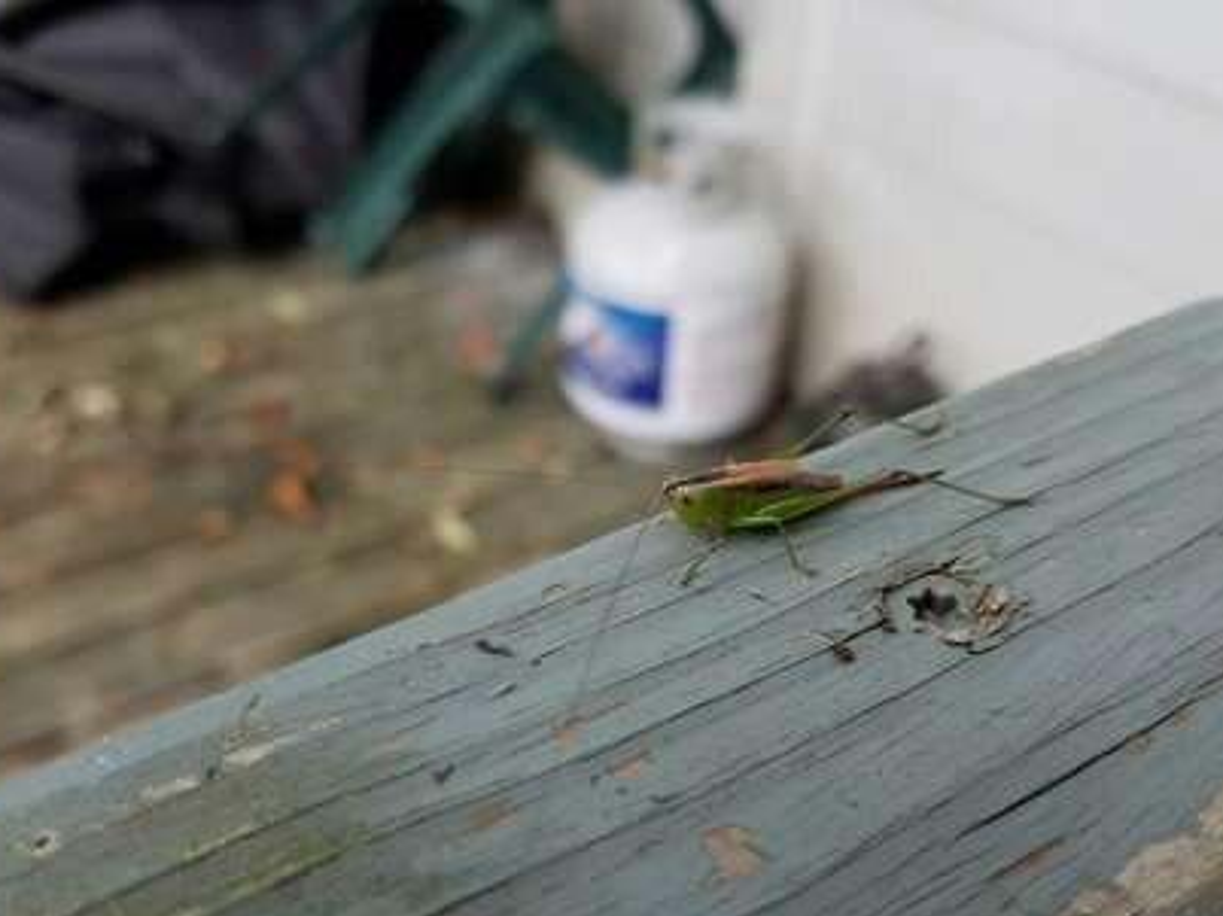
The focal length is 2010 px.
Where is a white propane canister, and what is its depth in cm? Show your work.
Pixel: (676, 293)
Edge pixels: (652, 458), (707, 104)
Size in the image = sqrt((707 - 652)**2 + (458 - 104)**2) = 358 px
True size ~ 44.9 cm
Distance = focal length * true size / size in the image = 2010 * 44.9 / 358 = 252.1 cm
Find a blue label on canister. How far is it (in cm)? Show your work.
Pixel: (616, 348)
Edge pixels: (567, 305), (661, 391)
Size in the image = sqrt((661 - 567)**2 + (391 - 305)**2) = 127 px
True size ~ 16.2 cm
Distance = focal length * true size / size in the image = 2010 * 16.2 / 127 = 256.4 cm
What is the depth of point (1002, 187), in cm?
224.9
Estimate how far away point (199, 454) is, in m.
2.603
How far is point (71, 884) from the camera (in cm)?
79.7
